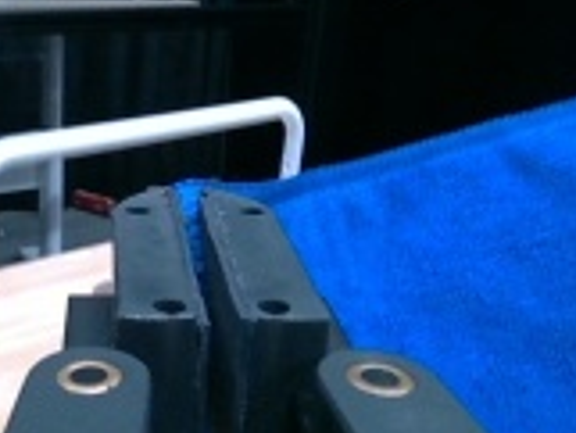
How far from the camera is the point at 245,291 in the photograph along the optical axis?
82 mm

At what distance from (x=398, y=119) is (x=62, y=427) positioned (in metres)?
1.66

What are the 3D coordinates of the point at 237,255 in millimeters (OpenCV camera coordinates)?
(-6, 5, 91)

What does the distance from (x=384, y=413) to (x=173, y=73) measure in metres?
2.62

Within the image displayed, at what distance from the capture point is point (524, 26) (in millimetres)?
1478

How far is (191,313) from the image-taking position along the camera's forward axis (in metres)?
0.08

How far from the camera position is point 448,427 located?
0.07 meters

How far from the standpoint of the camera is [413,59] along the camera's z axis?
1.64m

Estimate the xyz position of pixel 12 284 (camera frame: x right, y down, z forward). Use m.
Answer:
(-0.204, 0.051, 0.551)

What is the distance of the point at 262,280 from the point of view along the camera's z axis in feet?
0.28

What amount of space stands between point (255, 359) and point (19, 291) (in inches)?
19.80

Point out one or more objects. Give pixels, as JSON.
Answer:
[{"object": "blue cloth", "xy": [574, 302]}]

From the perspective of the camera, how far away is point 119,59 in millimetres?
2470

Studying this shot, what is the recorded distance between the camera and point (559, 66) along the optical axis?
1.45 m
